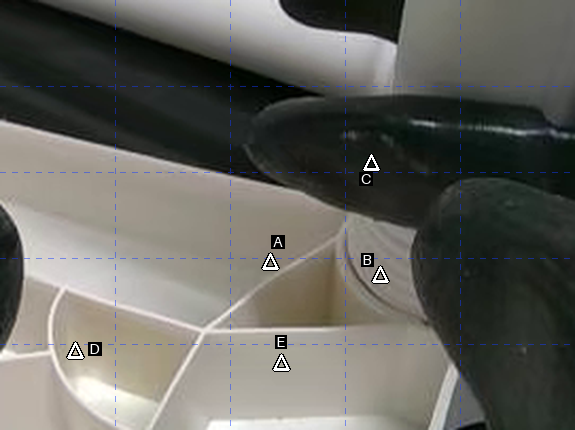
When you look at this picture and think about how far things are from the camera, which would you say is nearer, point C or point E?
point C

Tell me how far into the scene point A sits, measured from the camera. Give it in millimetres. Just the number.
233

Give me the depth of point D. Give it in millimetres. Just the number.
209

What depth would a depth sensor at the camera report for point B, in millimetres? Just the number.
184

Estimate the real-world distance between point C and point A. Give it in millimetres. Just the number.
87

